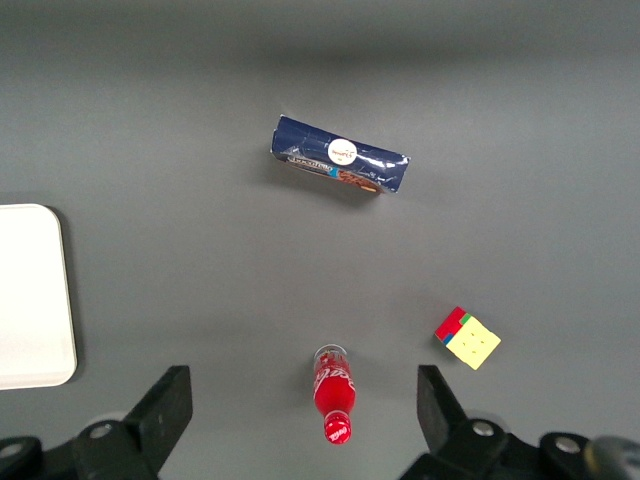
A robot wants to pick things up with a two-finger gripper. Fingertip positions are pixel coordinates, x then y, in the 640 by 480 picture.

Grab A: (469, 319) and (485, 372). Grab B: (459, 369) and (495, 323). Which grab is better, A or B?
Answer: B

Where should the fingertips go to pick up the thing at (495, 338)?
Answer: [[450, 359], [480, 315]]

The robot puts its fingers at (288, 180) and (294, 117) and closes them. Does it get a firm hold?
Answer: No

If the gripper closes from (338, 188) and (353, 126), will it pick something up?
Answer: Yes

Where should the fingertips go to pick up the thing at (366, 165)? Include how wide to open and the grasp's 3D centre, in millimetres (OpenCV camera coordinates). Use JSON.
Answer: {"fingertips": [[331, 177], [345, 132]], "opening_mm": 56, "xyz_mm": [17, -102, 460]}

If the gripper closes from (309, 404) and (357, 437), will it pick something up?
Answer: Yes

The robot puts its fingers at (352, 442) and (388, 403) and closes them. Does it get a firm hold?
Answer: No

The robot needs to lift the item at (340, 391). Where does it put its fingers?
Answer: [[313, 413], [357, 406]]

